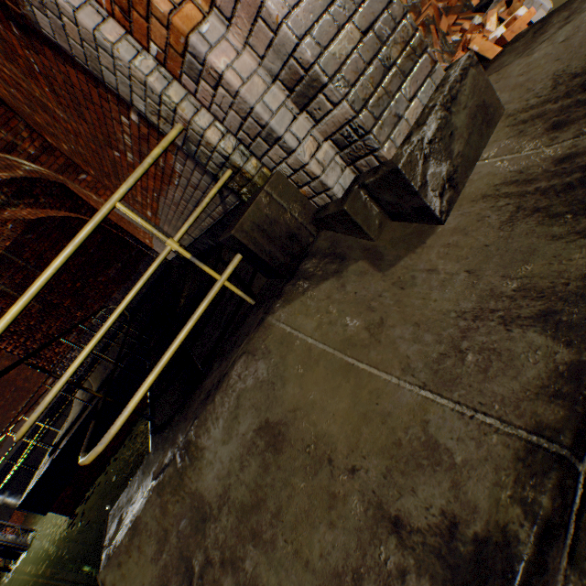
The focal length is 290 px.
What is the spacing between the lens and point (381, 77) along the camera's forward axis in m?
1.40

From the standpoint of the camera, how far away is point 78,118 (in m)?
3.24

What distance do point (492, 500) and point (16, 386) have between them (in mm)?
23114

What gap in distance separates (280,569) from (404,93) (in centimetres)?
212

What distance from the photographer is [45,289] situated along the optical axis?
9141mm

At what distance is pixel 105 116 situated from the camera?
9.12 feet

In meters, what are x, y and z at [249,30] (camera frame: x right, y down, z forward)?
(-0.19, -1.15, 1.28)

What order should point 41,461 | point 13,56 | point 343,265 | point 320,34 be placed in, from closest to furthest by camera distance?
point 320,34
point 343,265
point 13,56
point 41,461

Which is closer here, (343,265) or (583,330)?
(583,330)

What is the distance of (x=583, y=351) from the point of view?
0.82m

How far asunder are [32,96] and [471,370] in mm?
5115

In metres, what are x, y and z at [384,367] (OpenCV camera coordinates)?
(0.38, 0.31, 1.23)

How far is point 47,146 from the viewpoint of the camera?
5.08 meters

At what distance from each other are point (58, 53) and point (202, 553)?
3.42 metres

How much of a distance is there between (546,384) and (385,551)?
0.68 metres

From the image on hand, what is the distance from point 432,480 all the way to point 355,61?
1.69 meters

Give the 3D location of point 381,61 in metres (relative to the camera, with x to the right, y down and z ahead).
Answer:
(0.42, -1.10, 1.40)

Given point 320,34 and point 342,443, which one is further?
point 320,34

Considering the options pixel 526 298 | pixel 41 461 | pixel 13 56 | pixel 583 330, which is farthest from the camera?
pixel 41 461

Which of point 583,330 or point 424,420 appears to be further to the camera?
point 424,420

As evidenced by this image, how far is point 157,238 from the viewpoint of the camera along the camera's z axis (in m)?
6.29

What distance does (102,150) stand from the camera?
3764 millimetres

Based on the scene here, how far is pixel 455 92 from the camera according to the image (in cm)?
148
